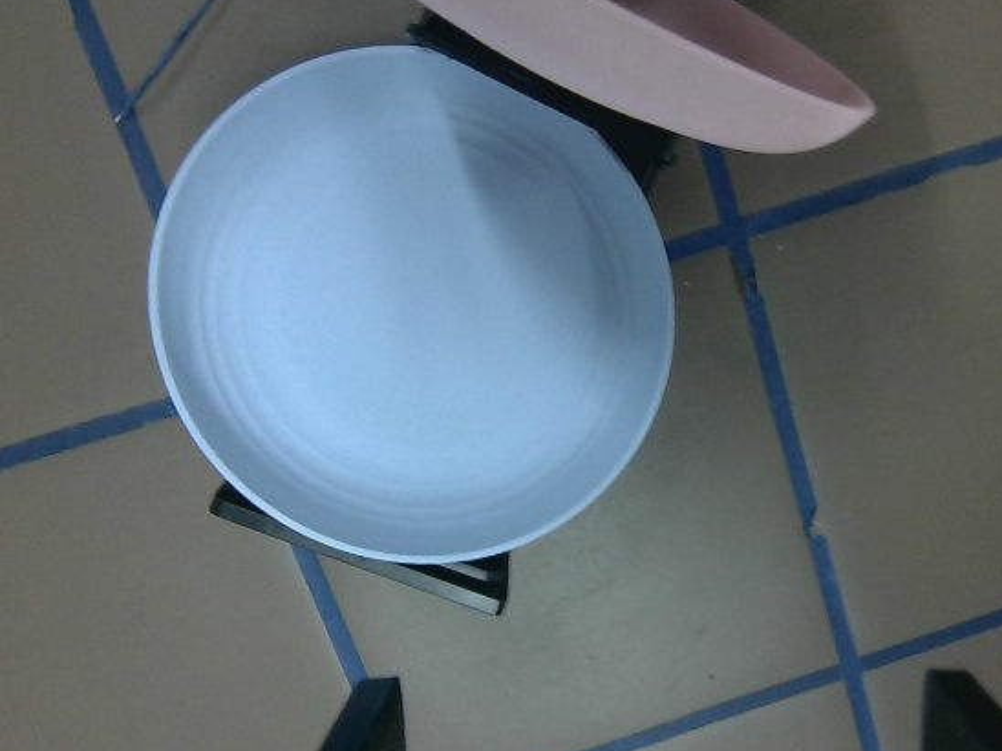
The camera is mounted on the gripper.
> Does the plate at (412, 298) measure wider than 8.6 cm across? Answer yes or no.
Yes.
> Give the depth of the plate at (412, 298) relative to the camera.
0.346 m.
